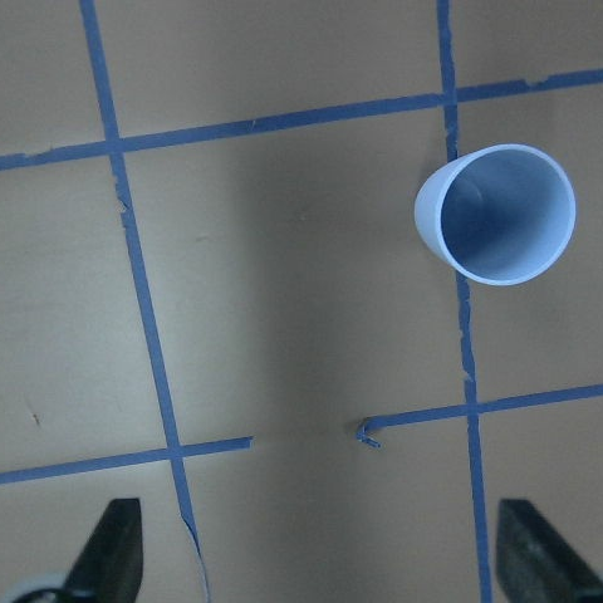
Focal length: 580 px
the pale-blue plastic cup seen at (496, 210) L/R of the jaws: Right.
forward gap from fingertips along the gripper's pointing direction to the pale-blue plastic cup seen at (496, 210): 0.28 m.
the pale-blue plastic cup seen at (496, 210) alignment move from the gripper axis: 0.15 m right and 0.10 m up.
